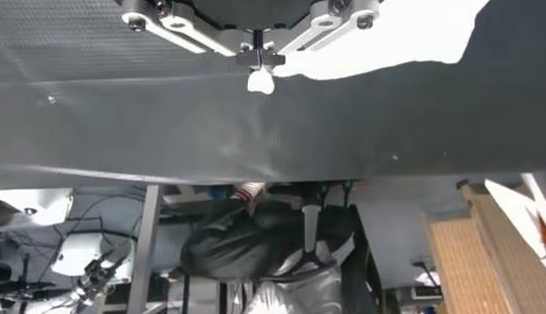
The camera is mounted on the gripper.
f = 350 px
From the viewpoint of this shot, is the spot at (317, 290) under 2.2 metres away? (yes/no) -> yes
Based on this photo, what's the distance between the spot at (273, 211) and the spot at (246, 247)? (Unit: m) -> around 0.17 metres
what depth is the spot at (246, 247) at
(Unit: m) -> around 1.36 metres
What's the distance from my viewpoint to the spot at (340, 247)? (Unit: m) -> around 1.45 metres
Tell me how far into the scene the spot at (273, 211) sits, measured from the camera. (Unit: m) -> around 1.39 metres
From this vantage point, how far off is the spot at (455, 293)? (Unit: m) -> around 2.06 metres
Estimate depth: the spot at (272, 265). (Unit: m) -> around 1.32 metres
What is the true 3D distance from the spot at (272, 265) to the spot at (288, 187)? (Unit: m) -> around 0.32 metres
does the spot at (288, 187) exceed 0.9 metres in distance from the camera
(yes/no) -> yes
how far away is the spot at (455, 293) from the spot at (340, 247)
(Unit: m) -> around 1.10 metres
